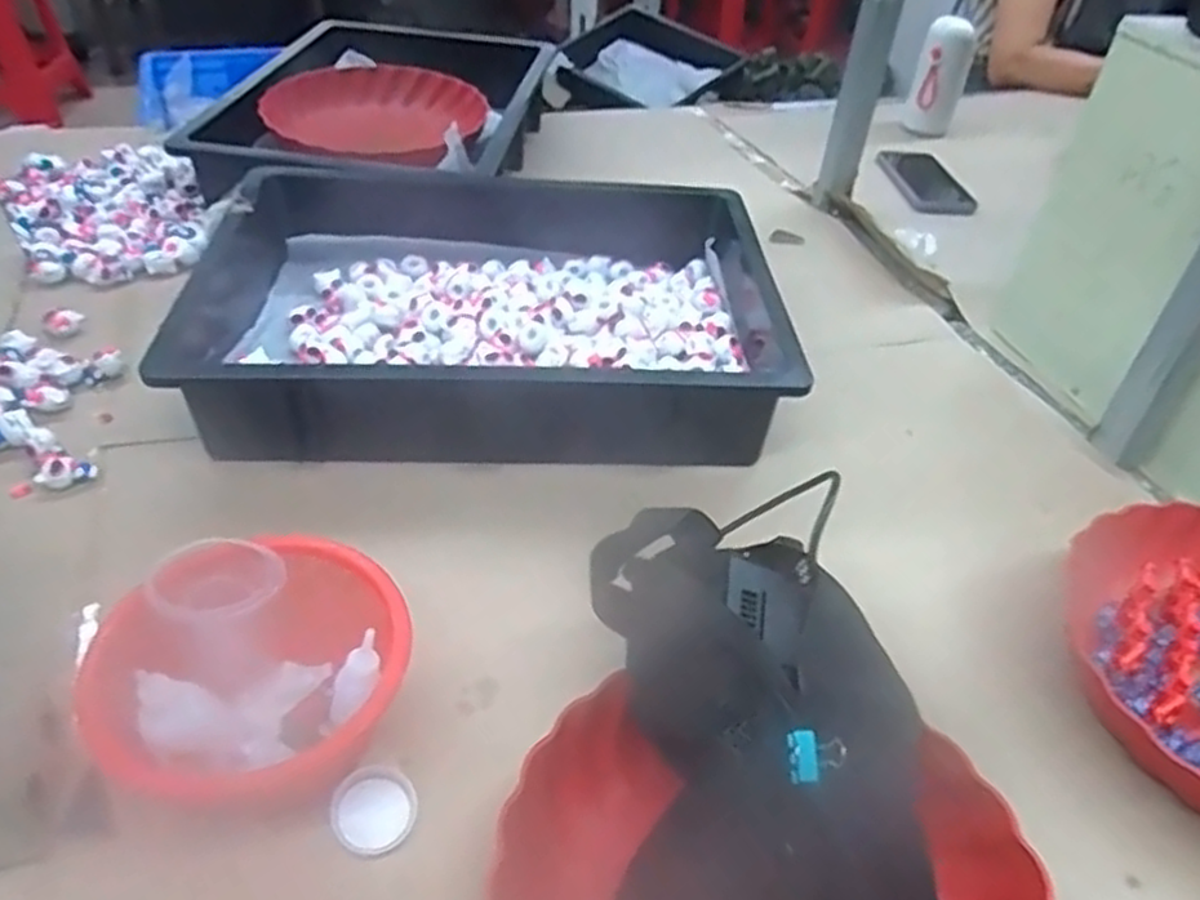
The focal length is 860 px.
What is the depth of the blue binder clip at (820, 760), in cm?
34.7
